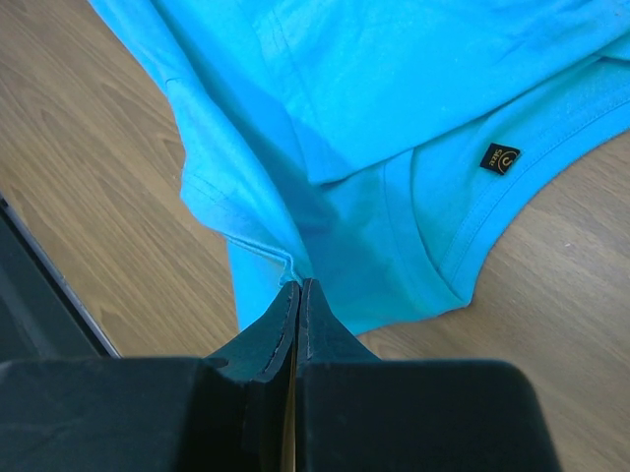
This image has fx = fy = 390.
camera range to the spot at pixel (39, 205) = 403 mm.
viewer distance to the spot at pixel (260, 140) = 276 mm.
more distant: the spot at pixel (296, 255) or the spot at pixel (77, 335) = The spot at pixel (77, 335).
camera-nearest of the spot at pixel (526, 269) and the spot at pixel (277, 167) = The spot at pixel (526, 269).
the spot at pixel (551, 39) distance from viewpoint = 201 mm.
